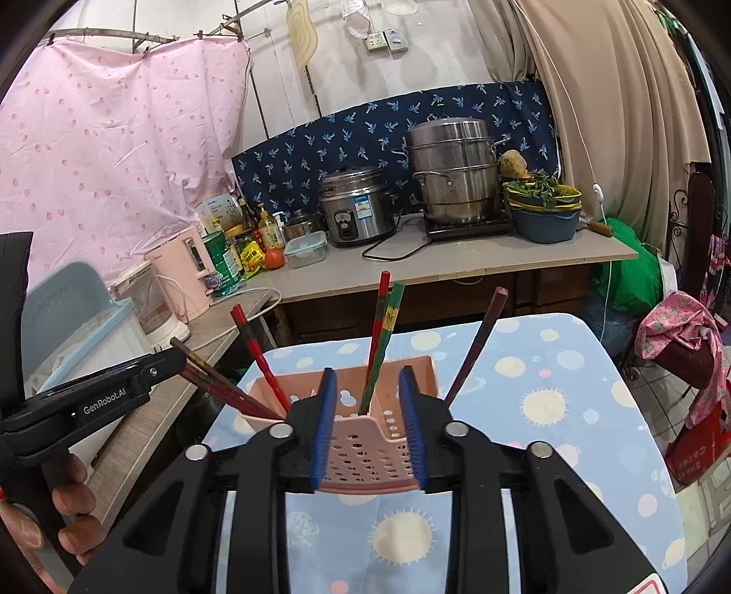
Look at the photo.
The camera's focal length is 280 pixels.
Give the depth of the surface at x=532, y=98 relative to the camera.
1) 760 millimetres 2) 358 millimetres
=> 1) 760 millimetres
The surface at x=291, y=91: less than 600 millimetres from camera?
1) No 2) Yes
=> 1) No
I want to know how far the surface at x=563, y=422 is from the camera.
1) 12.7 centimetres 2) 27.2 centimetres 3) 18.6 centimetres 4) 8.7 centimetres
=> 2) 27.2 centimetres
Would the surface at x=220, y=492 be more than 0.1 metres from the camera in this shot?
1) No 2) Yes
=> 1) No
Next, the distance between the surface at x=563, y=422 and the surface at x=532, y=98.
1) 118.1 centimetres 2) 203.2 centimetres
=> 1) 118.1 centimetres
